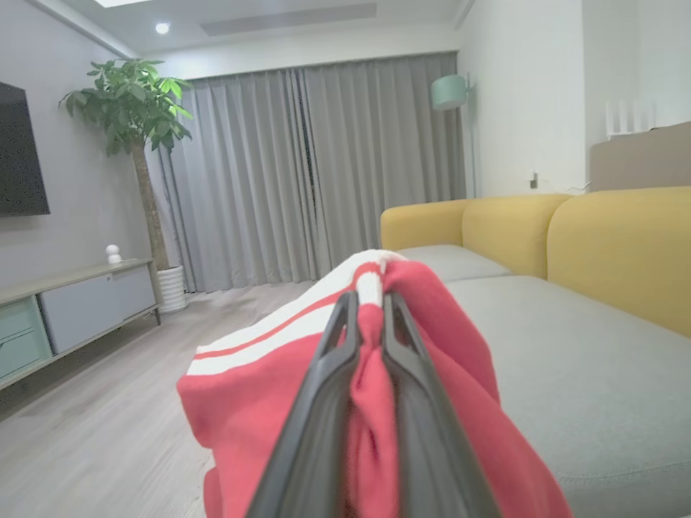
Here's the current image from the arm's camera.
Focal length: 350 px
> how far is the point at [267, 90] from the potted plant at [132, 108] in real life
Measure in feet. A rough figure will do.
4
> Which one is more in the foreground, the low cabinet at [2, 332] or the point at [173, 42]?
low cabinet at [2, 332]
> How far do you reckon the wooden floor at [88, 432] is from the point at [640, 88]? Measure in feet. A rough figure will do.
9
